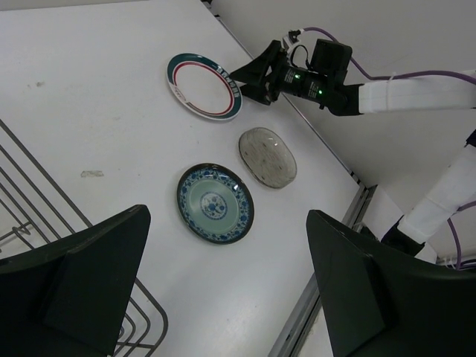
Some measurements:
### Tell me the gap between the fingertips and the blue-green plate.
373 millimeters.

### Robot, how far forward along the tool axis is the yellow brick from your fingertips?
Not in the image.

